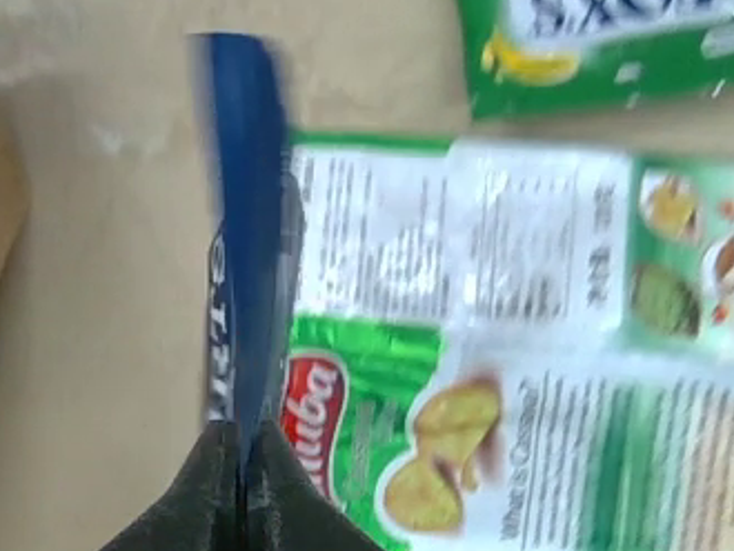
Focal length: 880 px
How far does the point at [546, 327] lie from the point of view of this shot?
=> About 35.8cm
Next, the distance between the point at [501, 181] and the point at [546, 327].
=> About 6.5cm
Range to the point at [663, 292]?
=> About 35.1cm
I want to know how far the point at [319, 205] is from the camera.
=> About 37.7cm
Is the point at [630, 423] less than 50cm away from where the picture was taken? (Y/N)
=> Y
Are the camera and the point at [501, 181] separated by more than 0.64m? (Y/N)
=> N
